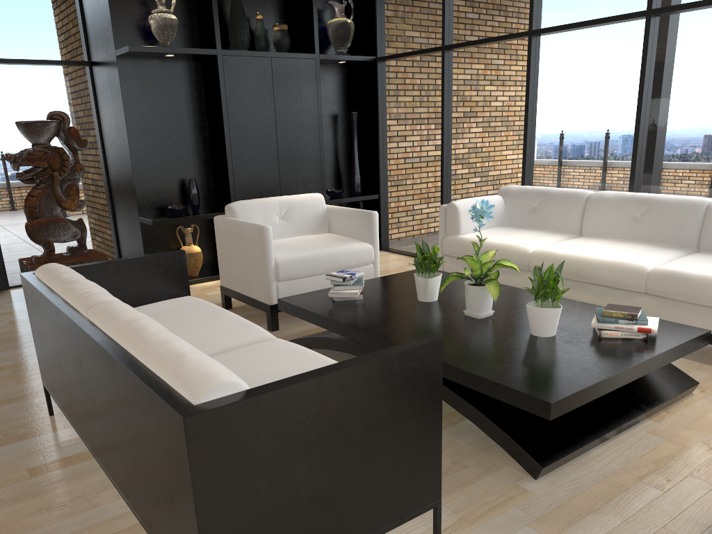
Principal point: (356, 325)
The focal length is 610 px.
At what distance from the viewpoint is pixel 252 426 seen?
4.88 feet

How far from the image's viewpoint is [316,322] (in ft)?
11.6

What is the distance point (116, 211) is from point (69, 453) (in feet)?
13.2

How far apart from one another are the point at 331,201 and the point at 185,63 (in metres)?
1.91

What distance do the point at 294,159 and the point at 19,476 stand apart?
429 cm

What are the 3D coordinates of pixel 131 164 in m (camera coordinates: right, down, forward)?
(-2.03, -1.46, 5.54)

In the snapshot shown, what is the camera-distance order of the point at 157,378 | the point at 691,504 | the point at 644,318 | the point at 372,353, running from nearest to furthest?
1. the point at 157,378
2. the point at 372,353
3. the point at 691,504
4. the point at 644,318

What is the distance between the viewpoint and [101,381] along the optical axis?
77.8 inches

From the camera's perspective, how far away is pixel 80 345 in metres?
2.12

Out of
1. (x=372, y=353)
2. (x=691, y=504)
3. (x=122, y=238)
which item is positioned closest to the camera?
(x=372, y=353)

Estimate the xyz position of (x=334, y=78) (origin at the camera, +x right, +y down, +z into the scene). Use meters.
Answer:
(-0.24, -2.65, 6.59)

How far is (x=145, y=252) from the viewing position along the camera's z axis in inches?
228

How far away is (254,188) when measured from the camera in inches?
234

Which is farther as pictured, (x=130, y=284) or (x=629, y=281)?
(x=629, y=281)

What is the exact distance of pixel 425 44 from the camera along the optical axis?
5.92 meters

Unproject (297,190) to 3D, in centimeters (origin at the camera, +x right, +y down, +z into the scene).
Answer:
(-60, -138, 622)

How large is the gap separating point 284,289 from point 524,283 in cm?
170

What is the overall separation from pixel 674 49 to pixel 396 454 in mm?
3817

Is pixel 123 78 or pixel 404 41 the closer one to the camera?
pixel 123 78

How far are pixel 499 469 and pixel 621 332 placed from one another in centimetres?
97

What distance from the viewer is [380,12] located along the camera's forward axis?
20.7ft

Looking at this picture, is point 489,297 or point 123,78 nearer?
point 489,297

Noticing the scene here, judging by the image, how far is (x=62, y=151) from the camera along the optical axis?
5407 mm
